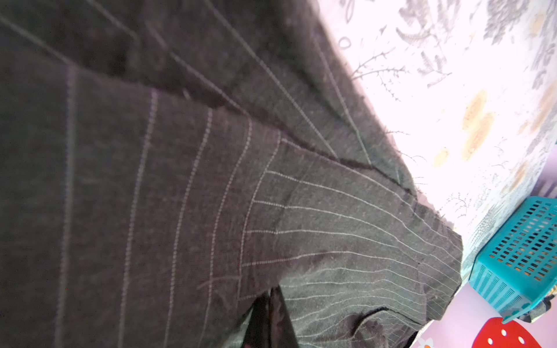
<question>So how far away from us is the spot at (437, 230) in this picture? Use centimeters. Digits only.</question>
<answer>17.7</answer>
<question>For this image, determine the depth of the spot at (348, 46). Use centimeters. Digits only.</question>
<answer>7.1</answer>
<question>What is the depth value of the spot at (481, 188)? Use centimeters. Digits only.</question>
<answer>23.7</answer>
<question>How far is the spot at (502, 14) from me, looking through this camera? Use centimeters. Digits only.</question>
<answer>10.8</answer>
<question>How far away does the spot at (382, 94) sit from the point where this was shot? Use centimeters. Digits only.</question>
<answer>8.9</answer>
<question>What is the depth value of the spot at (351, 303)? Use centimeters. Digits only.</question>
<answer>16.2</answer>
